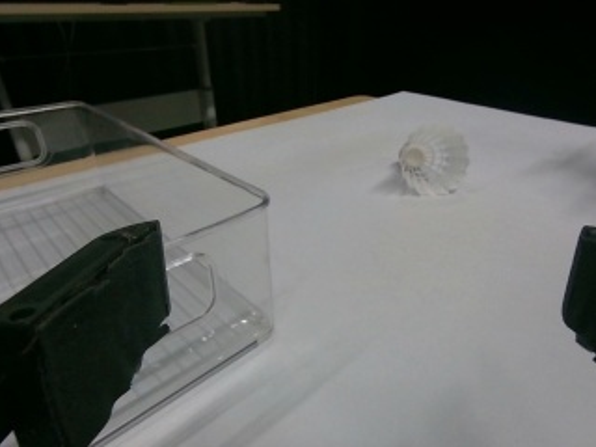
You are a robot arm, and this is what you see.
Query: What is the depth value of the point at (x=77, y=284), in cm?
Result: I'd estimate 6.5 cm.
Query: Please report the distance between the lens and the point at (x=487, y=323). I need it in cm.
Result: It's roughly 21.5 cm from the lens.
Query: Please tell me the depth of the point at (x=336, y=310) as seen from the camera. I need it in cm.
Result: Close to 22.9 cm.
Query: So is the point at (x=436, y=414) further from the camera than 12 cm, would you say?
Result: Yes.
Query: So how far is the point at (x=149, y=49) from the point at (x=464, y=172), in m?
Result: Straight line: 1.284 m.
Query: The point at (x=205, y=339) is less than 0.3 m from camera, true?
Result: Yes.
